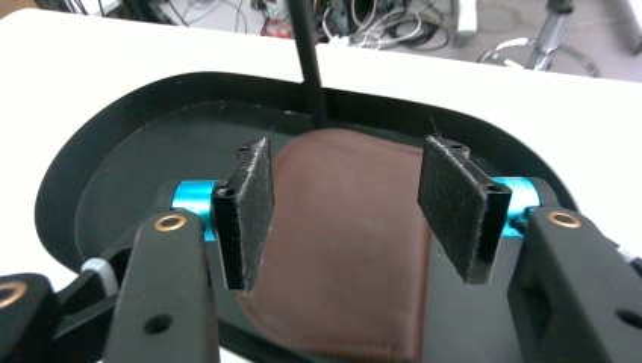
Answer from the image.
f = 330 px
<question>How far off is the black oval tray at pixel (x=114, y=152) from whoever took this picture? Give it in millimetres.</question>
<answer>It's roughly 236 millimetres from the lens.</answer>
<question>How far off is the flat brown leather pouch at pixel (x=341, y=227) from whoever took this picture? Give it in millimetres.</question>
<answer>It's roughly 175 millimetres from the lens.</answer>
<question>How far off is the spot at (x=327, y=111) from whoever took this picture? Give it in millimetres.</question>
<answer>It's roughly 213 millimetres from the lens.</answer>
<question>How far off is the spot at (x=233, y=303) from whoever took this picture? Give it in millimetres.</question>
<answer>It's roughly 164 millimetres from the lens.</answer>
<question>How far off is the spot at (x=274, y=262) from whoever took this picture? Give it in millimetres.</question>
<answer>It's roughly 169 millimetres from the lens.</answer>
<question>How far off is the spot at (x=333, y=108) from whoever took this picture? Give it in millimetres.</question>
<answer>It's roughly 211 millimetres from the lens.</answer>
